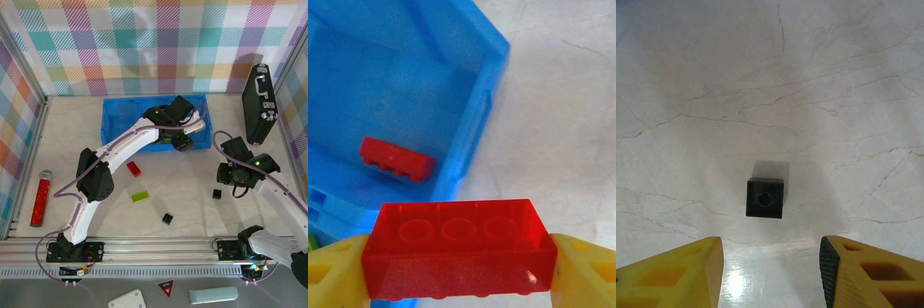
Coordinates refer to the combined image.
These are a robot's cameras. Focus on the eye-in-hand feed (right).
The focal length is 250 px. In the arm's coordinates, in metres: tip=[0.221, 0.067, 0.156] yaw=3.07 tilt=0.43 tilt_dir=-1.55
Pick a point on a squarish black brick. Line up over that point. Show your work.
Squarish black brick: at (765, 198)
Spot straight below the gripper: (777, 191)
Offset right in the image ~ -0.011 m
Offset up in the image ~ -0.006 m
Image right, in the arm's axes = (cos(yaw), sin(yaw)) = (cos(3.07), sin(3.07)) = (-0.997, 0.072)
Image up, in the arm's axes = (-sin(yaw), cos(yaw)) = (-0.072, -0.997)
Move = offset right * image right + offset up * image up = -0.011 * (-0.997, 0.072) + (-0.006) * (-0.072, -0.997) = (0.011, 0.005) m
Target = tip + move = (0.221, 0.067) + (0.011, 0.005) = (0.232, 0.072) m
Distance to move = sqrt(0.011**2 + 0.005**2) = 0.012 m
Lined up already (within 0.02 m)? 0.012 < 0.02, so yes
